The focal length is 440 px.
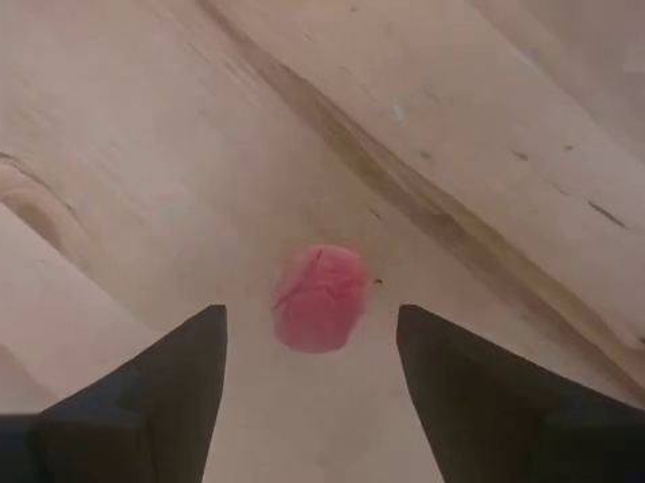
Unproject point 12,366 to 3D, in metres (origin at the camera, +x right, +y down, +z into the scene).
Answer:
(-0.112, 0.046, 0.145)

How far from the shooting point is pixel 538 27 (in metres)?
0.129

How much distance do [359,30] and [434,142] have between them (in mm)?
40

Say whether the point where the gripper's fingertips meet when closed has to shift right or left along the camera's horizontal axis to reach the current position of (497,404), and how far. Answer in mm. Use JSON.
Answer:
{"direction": "right", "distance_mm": 28}

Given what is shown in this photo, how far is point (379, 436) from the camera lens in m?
0.150

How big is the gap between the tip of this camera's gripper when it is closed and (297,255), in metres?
0.034

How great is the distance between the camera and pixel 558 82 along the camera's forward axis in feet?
0.431

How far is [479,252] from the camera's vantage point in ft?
0.458

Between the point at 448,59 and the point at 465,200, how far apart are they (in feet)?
0.136

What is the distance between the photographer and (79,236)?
137 millimetres

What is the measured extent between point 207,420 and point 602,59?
0.141 metres

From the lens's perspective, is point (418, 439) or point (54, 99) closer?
point (54, 99)

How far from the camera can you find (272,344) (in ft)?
0.474

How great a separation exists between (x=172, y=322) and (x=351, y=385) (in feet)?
0.209

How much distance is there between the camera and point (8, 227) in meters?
0.136

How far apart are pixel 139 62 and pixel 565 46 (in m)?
0.124

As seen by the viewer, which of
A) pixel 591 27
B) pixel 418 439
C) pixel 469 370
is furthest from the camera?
pixel 418 439

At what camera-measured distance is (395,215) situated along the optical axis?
13.7 centimetres

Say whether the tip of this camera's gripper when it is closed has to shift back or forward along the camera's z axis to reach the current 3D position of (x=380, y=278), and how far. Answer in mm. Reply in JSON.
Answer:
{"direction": "forward", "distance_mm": 31}

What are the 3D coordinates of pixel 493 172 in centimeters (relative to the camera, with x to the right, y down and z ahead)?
(5.1, -2.1, 13.6)

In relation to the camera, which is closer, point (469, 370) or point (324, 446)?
point (469, 370)

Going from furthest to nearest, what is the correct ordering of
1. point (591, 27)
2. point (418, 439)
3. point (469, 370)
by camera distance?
1. point (418, 439)
2. point (591, 27)
3. point (469, 370)

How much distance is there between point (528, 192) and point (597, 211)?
0.069ft

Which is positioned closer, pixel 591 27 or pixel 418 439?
pixel 591 27

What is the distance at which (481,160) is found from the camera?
0.443 ft

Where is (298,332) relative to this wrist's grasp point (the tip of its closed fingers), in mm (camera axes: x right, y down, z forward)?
(-7, 9, 29)

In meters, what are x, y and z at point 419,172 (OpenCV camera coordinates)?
(0.029, -0.021, 0.135)
